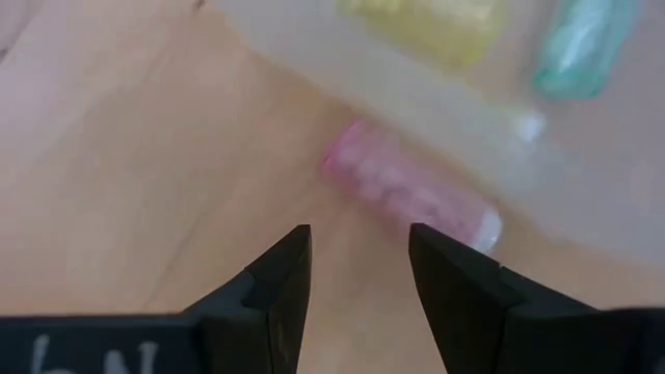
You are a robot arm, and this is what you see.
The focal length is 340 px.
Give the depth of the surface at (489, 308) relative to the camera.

~2.5 in

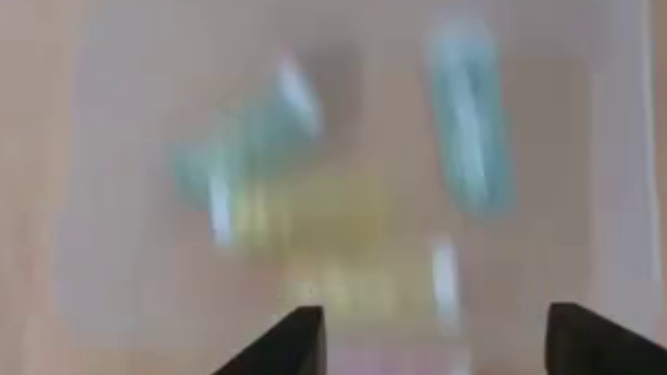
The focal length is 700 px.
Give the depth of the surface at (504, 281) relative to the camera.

~10.1 in

